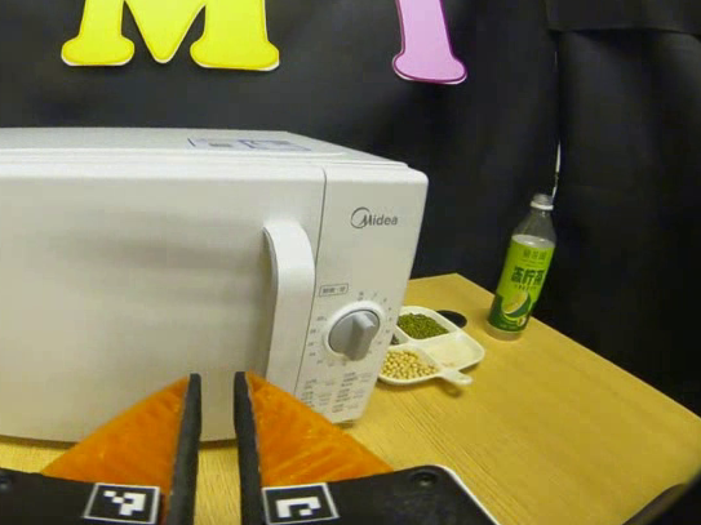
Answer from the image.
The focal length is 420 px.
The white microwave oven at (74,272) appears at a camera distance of 16.6 centimeters.
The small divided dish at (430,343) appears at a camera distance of 47.3 centimeters.
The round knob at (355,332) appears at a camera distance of 25.9 centimeters.
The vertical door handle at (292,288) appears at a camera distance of 19.4 centimeters.
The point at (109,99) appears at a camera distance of 45.9 centimeters.
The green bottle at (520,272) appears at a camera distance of 48.2 centimeters.
